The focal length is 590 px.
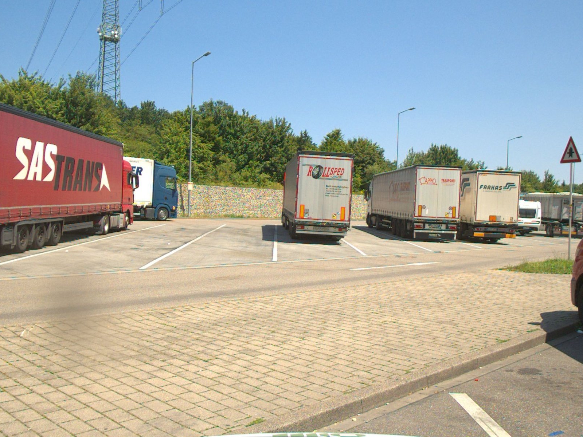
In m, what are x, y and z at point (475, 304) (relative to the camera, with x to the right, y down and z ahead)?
(2.98, 1.32, 9.53)

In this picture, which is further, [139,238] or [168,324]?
[139,238]

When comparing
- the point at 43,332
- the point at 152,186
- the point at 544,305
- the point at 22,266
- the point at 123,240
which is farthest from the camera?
the point at 152,186

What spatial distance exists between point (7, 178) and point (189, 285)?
7489 mm

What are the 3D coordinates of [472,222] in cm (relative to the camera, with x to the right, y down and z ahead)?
(1030, 21, 3350)

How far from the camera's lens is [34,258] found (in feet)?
54.1

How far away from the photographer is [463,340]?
6971 millimetres

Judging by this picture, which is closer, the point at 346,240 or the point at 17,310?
the point at 17,310

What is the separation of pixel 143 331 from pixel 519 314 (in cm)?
546

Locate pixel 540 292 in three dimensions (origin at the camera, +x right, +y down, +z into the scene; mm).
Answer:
(4676, 1337, 11090)

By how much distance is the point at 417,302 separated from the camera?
9490 millimetres

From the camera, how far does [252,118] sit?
5931 cm

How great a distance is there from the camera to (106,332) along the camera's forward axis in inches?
259

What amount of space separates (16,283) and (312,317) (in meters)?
7.19

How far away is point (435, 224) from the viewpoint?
107ft

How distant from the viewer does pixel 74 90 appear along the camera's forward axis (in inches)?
1743

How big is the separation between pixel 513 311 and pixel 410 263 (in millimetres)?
9753

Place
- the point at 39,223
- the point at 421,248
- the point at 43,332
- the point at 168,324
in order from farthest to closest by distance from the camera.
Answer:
the point at 421,248
the point at 39,223
the point at 168,324
the point at 43,332

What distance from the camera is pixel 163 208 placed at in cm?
4124

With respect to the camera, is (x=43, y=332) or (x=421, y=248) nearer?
(x=43, y=332)

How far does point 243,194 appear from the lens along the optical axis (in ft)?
175

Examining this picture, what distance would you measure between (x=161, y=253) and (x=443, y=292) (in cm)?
1138

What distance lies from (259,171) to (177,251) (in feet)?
123
